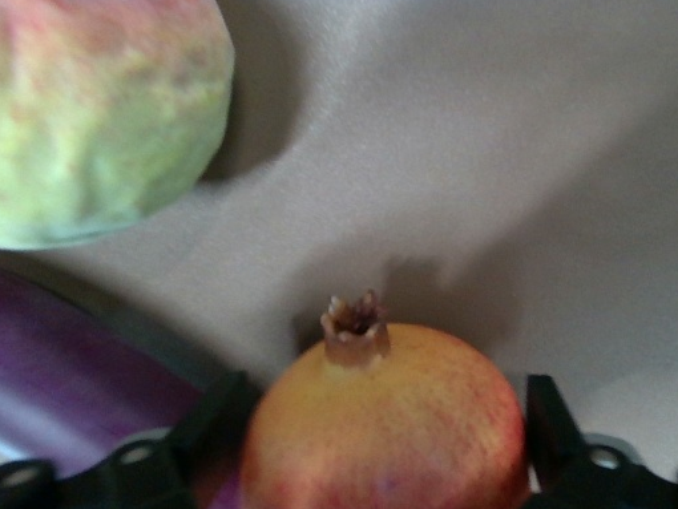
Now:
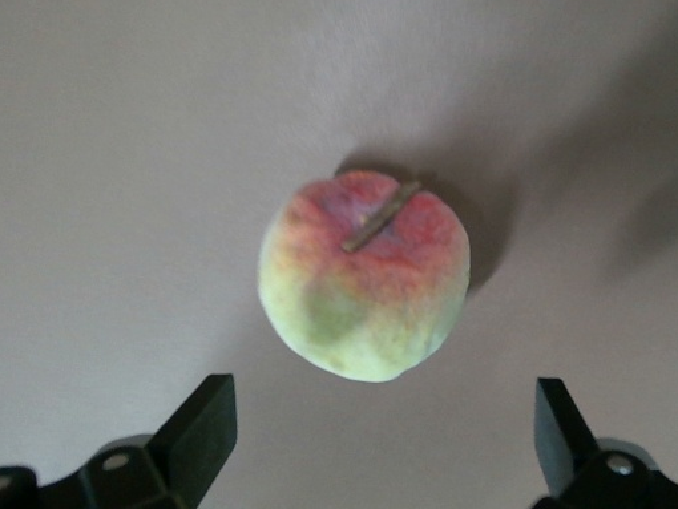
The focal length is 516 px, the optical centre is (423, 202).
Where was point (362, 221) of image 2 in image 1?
out of view
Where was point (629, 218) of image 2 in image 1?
[502, 69]
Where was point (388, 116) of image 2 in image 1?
out of view
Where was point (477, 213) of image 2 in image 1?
[275, 34]
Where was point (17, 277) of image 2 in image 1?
out of view
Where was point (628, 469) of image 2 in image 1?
on the gripper
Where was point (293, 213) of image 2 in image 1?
out of view
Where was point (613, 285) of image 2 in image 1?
[469, 180]
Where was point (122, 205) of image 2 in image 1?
out of view
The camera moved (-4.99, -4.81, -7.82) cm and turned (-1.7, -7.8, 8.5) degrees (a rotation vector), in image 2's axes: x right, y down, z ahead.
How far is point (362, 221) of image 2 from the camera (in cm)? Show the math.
Match in image 1: out of view, so can't triangulate
Depth ≈ 18.0 cm
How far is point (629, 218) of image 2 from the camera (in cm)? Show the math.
Match in image 1: (502, 69)
Lens distortion: small
Corrected for the turn = (502, 69) rotated by (1.7, 7.8, -8.5) degrees = (554, 33)
Shift in y = 33 − 218 = -185 px
Pixels from centre = 33 − 202 = -169 px
Depth = (focal length × move down − pixels from centre × move ahead) ÷ shift = (516 × (-4.81) − (-169) × (-7.82)) ÷ (-185) = (-2481.96 − 1321.58) ÷ (-185) = -3803.54 ÷ (-185) = 20.6 cm
